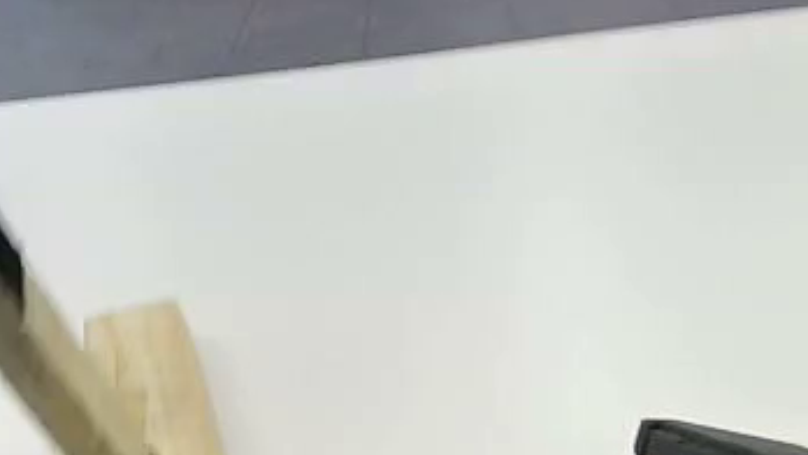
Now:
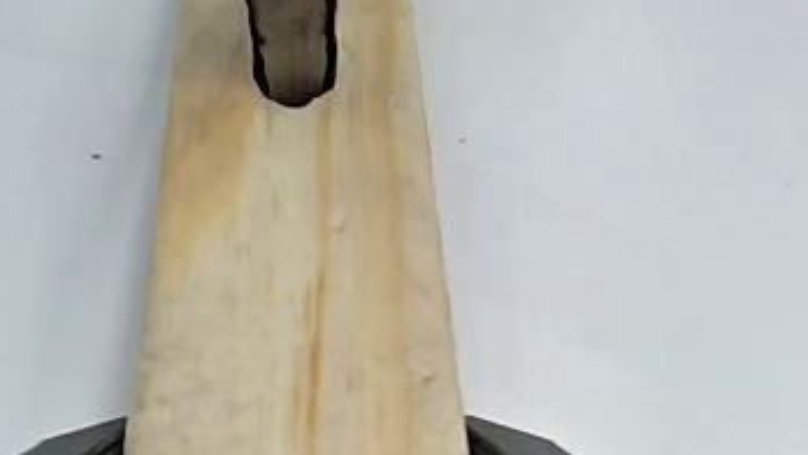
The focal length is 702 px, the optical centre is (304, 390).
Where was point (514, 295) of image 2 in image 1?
out of view
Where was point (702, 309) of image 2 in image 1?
out of view
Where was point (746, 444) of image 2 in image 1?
out of view
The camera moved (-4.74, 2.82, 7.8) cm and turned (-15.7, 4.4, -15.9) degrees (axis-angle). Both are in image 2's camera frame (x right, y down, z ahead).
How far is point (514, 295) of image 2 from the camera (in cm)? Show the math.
Same point in image 1: out of view, so can't triangulate
Depth by eye ≈ 10.7 cm
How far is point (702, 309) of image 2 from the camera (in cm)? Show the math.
Same point in image 1: out of view, so can't triangulate
Depth by eye ≈ 10.9 cm
